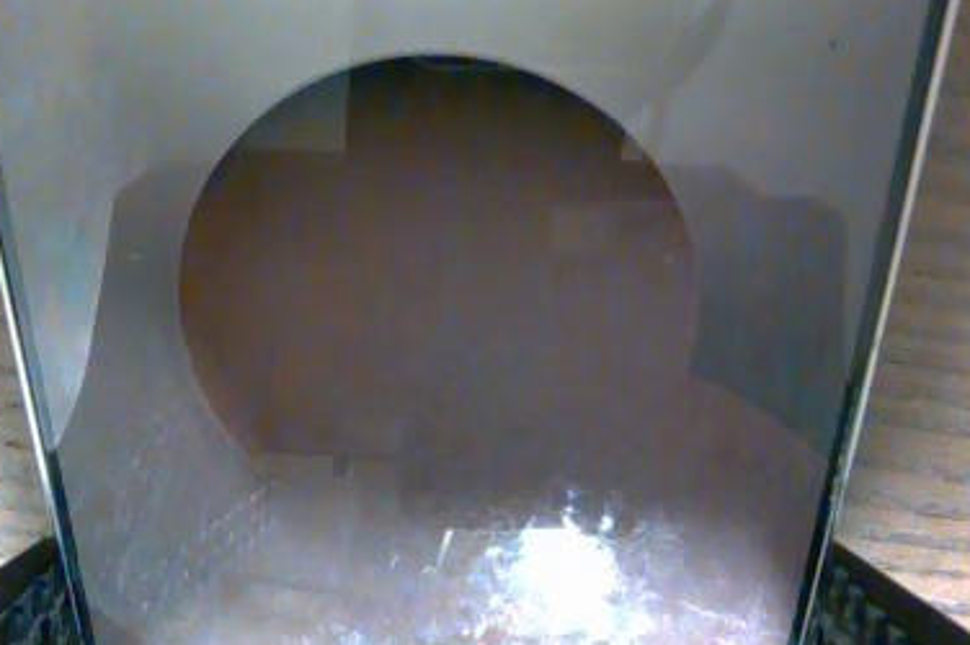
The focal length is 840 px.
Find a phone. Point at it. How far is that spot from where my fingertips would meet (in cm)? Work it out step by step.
Where the fingertips would meet: pixel (434, 592), depth: about 9.5 cm
Phone: pixel (450, 104), depth: about 7.3 cm
Ahead = object depth - fingertip depth = 7.3 - 9.5 = -2.2 cm
Right of the fingertips: about 0.2 cm
Down from the fingertips: about -5.0 cm
Total distance = sqrt(ahead^2 + right^2 + down^2) = sqrt((-2.2)^2 + 0.2^2 + (-5.0)^2) = 5.5 cm
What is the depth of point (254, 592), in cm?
9.1
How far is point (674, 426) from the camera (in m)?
0.08
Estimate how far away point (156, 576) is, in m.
0.09
